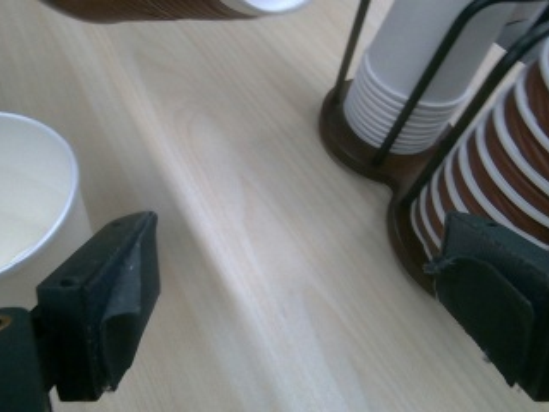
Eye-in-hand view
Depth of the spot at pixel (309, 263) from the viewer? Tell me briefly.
Roughly 22.8 centimetres from the viewpoint.
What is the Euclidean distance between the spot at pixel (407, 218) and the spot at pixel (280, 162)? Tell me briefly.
Roughly 9.4 centimetres in a straight line.
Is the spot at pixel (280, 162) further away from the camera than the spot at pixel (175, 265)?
Yes
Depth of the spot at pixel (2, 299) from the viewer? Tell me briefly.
Approximately 12.1 centimetres.
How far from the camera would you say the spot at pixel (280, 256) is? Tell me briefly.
Maybe 22.8 centimetres.
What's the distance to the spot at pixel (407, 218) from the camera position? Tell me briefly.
The depth is 24.2 centimetres.
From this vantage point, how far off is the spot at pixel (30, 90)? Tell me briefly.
Approximately 27.3 centimetres.
